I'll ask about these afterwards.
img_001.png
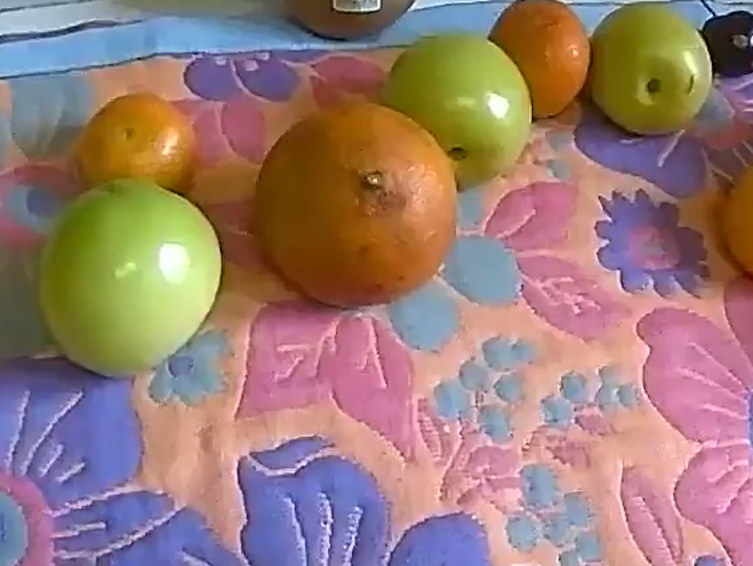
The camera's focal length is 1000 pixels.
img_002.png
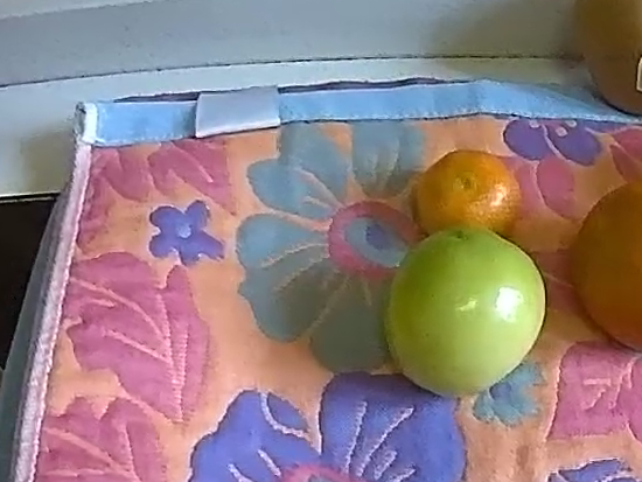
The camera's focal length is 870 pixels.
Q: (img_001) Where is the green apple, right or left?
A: left
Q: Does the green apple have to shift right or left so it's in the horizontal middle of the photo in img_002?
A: left
